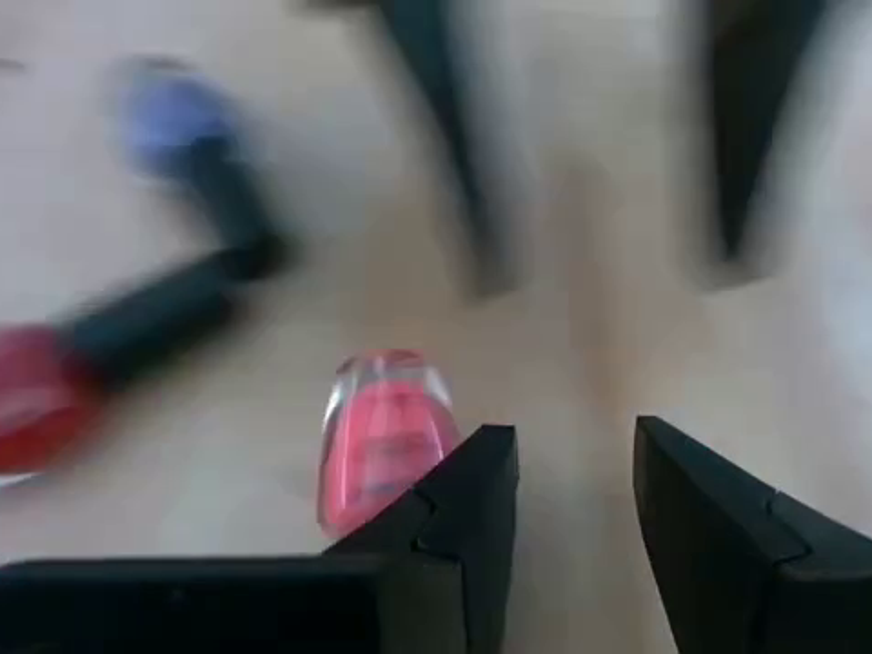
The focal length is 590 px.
I need the offset from my fingertips to the red bottle at <391, 433> along my own left/right, up/down and forward/back axes. Answer in inches.
Answer:
1.3 inches left, 0.1 inches up, 0.1 inches back.
Relative to my gripper, is the dark cap at <144, 326> on the left or the right?
Answer:
Left.
In the approach direction, what's the distance between the fingertips and the dark cap at <144, 326>, in inches?
Answer:
0.5 inches.
